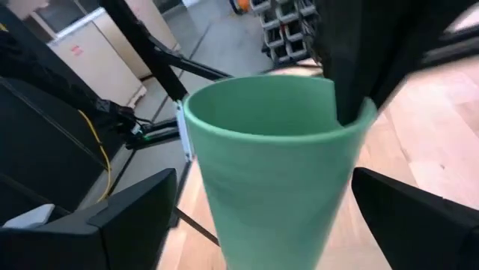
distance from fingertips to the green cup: 0.034 m.
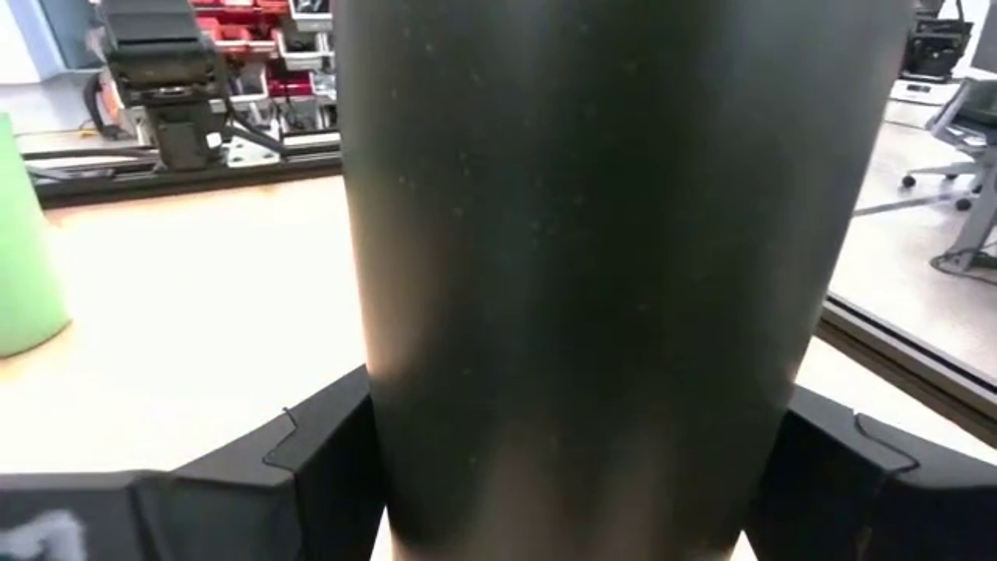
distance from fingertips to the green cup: 0.314 m.
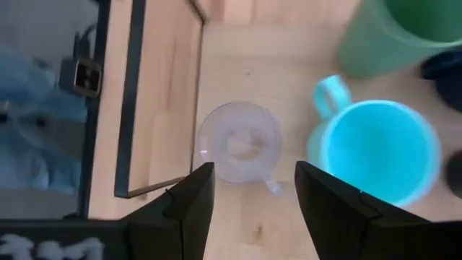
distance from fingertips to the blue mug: 0.197 m.
